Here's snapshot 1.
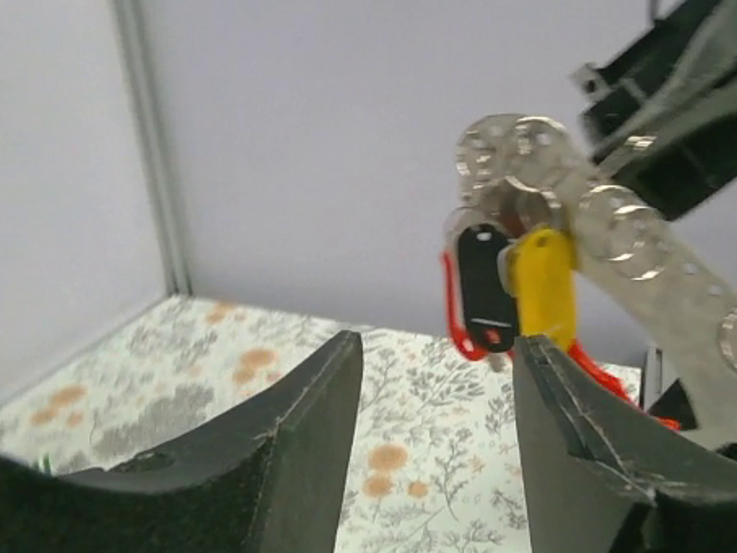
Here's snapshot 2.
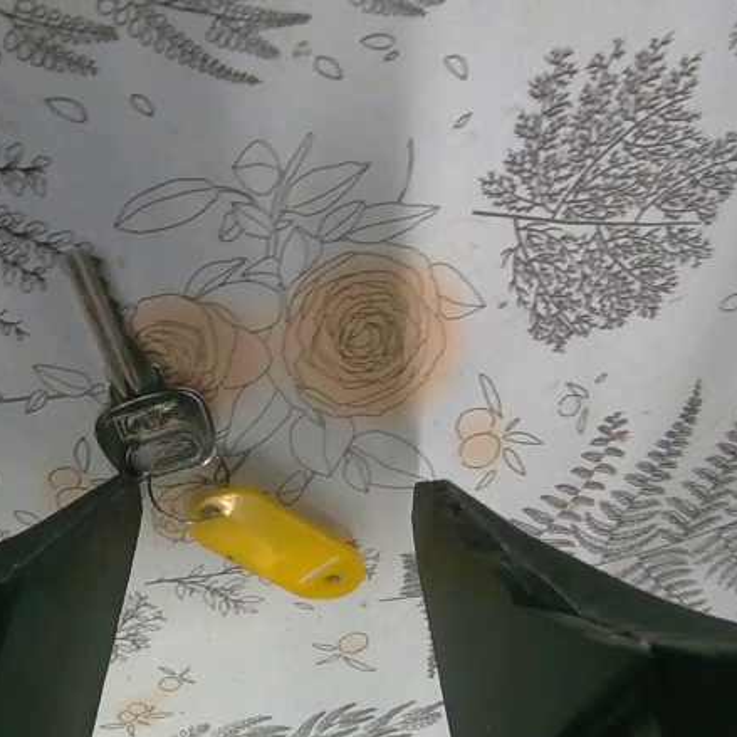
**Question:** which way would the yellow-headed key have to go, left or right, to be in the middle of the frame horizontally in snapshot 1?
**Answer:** left

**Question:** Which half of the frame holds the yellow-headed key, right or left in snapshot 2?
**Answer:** left

